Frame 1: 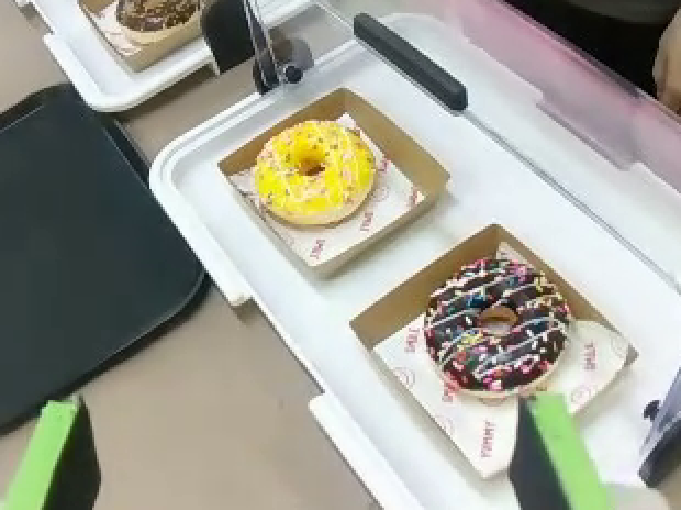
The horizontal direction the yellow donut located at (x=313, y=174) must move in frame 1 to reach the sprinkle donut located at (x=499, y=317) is right.
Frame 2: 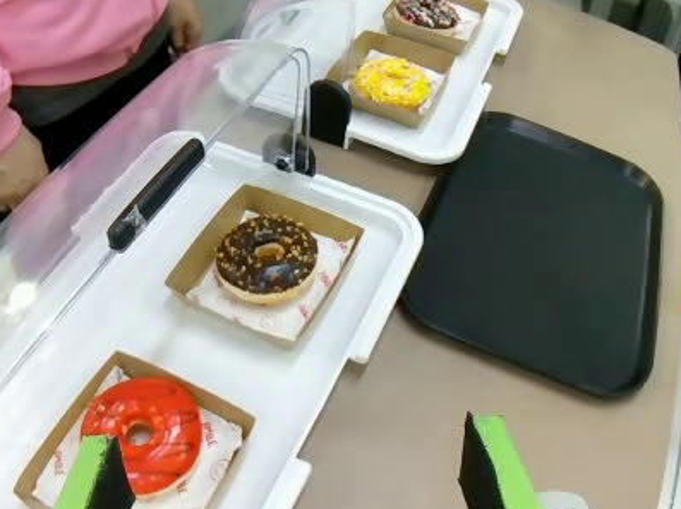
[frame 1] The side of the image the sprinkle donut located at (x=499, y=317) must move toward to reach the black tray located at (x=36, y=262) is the left.
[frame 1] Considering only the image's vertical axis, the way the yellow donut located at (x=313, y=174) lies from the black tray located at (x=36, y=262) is up.
